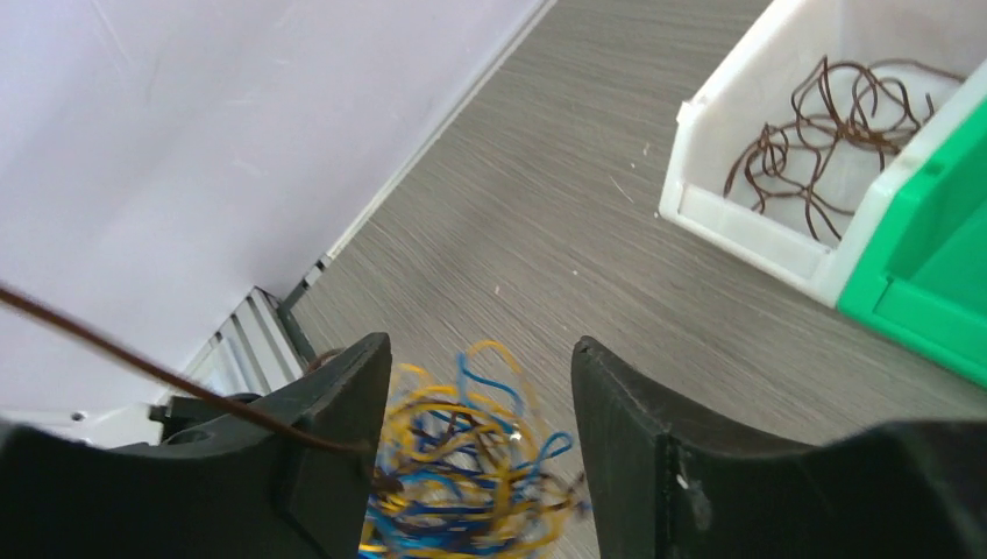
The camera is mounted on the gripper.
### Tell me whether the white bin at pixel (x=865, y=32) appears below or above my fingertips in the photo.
above

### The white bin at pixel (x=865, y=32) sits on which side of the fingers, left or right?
right

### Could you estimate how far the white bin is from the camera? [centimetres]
~31.8 centimeters

